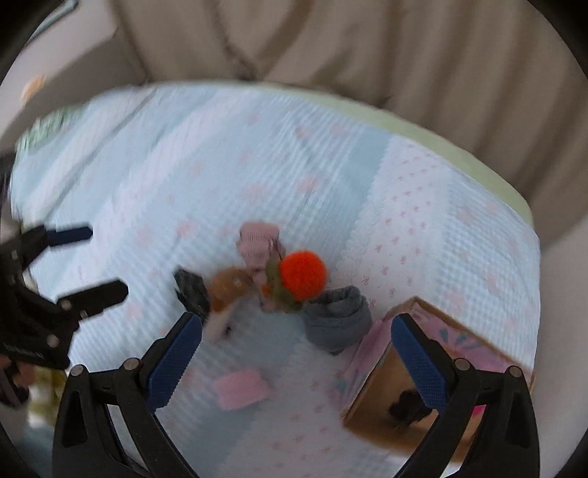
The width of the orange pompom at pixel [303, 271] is 0.063 meters.
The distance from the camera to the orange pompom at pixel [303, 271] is 0.302 meters.
